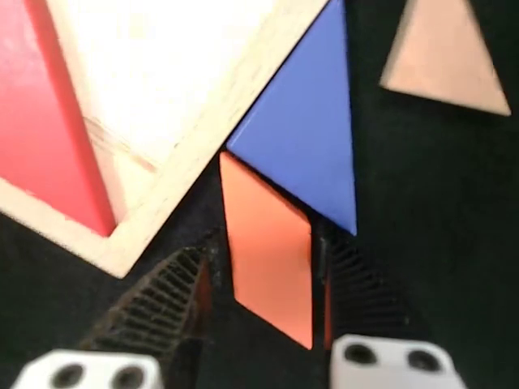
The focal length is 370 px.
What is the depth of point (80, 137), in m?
0.104
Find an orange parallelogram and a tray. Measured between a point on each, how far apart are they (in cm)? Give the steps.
Orange parallelogram: at (268, 267), depth: about 12.0 cm
Tray: at (174, 194), depth: about 10.8 cm
Gap in the image plane: about 3.7 cm
Depth gap = 12.0 - 10.8 = 1.2 cm
Distance = sqrt(gap in the image plane^2 + depth gap^2) = sqrt(3.7^2 + 1.2^2) = 3.9 cm
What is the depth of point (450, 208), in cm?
11.8
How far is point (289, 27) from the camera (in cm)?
9.2
